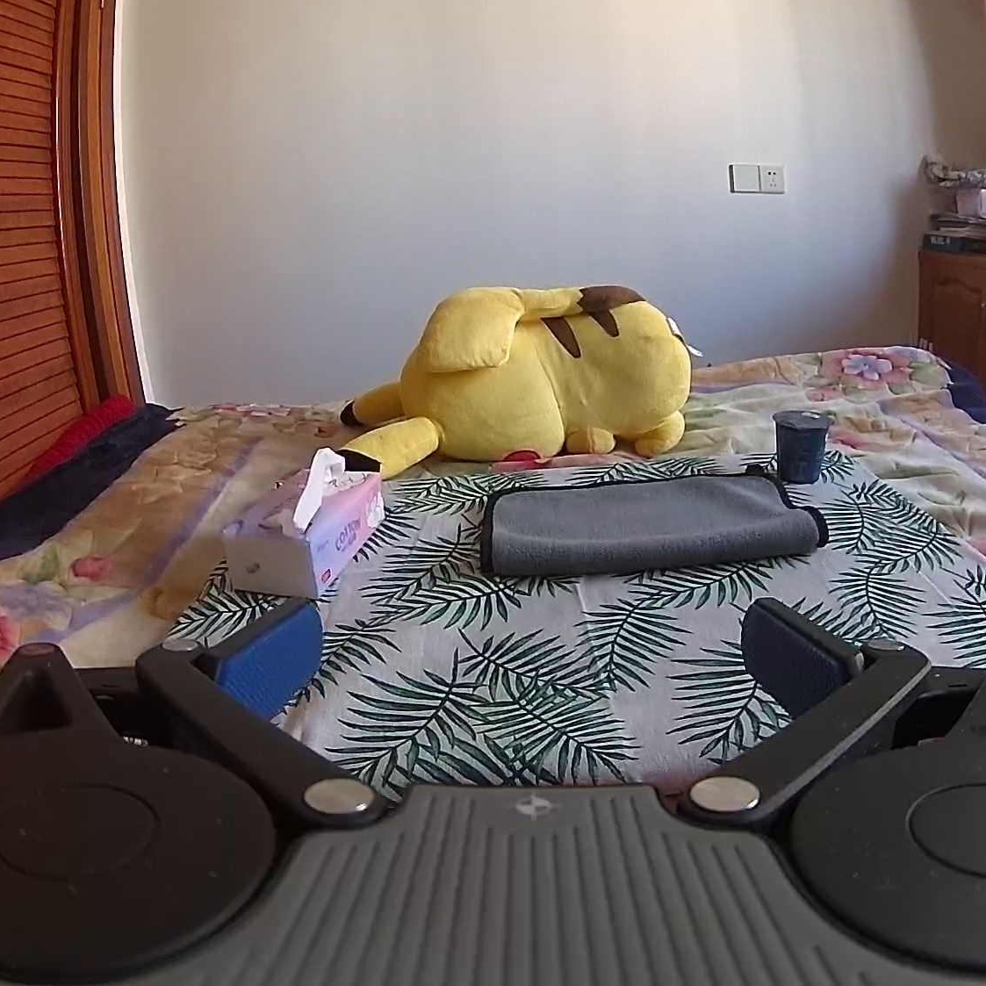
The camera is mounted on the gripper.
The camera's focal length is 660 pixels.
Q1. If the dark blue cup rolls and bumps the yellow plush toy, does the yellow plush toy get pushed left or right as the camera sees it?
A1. left

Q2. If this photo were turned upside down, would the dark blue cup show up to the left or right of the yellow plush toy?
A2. left

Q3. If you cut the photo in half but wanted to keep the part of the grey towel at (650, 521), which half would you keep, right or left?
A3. right

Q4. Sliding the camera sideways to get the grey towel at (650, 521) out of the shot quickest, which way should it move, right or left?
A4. left

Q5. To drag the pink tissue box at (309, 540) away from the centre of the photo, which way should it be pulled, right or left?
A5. left

